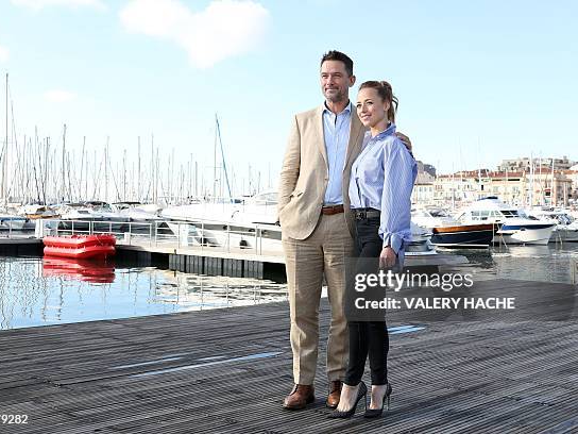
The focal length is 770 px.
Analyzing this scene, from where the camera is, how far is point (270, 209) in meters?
26.6

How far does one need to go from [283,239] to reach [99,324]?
3.23 metres

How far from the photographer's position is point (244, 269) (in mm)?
23241

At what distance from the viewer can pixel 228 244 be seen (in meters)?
25.3

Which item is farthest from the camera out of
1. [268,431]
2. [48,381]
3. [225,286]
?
[225,286]

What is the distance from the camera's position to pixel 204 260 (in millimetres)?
24950

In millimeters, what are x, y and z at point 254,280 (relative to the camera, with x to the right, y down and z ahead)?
(-966, 1768, 21400)

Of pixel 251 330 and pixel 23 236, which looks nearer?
pixel 251 330

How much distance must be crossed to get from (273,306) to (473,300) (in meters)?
2.25

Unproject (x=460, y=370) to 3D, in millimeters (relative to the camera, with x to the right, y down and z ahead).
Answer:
(1054, 943, 4711)

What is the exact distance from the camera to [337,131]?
3722mm

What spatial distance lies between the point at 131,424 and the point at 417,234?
21.8 meters

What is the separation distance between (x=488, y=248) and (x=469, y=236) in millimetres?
1170

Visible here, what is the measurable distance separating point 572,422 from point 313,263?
139cm

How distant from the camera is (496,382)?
4.38 m

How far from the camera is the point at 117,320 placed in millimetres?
6759

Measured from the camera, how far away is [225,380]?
435 cm

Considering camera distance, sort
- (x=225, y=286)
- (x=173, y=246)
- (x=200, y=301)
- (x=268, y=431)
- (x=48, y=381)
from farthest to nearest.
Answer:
(x=173, y=246) → (x=225, y=286) → (x=200, y=301) → (x=48, y=381) → (x=268, y=431)

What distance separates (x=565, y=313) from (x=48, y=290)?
1267 cm

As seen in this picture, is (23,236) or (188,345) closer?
(188,345)

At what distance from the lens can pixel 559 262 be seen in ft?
102

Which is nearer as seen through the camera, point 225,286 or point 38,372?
point 38,372

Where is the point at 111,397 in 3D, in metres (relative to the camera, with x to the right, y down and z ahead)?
(-0.91, 0.92, 3.90)
